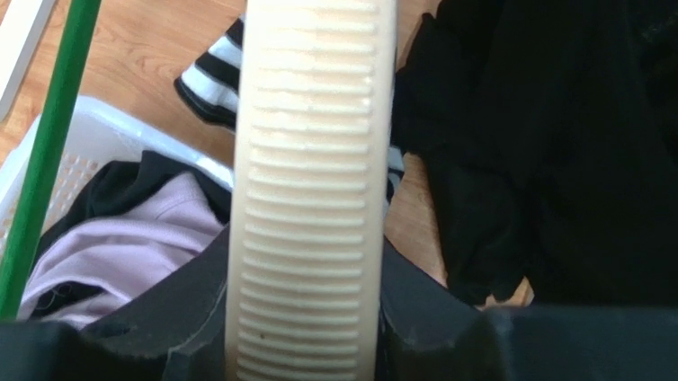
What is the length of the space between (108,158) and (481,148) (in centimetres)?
29.4

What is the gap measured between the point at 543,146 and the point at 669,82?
0.10 m

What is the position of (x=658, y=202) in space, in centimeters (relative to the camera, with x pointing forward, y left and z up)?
(24.8, -13.1, -0.5)

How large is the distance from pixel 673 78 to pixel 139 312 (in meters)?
0.23

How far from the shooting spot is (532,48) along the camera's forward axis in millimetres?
298

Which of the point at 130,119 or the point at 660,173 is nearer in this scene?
the point at 660,173

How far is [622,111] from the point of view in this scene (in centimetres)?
25.2

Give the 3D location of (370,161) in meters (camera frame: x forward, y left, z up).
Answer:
(0.076, -0.004, 0.004)

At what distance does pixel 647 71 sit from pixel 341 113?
0.684 ft

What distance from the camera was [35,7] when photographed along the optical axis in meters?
0.51

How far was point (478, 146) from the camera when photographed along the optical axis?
411mm

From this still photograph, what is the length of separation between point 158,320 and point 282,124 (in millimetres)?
30

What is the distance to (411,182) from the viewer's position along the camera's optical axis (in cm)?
51.0

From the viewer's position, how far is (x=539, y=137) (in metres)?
0.33

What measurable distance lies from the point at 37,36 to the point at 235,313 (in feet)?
1.78

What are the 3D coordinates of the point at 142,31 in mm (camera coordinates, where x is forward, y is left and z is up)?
(524, 185, 150)

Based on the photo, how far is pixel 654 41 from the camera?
229mm

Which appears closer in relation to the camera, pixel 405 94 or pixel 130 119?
pixel 130 119

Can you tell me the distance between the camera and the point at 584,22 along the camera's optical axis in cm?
25.4

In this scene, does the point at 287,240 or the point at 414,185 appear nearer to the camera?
the point at 287,240

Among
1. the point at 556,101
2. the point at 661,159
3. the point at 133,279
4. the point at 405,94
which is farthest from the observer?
the point at 405,94

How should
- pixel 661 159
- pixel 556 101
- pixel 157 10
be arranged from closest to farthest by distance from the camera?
pixel 661 159, pixel 556 101, pixel 157 10

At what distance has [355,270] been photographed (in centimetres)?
7.6
